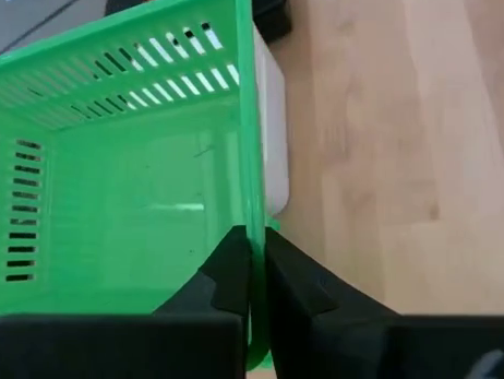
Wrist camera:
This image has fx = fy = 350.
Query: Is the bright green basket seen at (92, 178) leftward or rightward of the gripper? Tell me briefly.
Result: Measured against the claw, the bright green basket seen at (92, 178) lies left.
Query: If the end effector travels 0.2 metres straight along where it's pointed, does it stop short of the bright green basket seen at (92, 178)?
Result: no
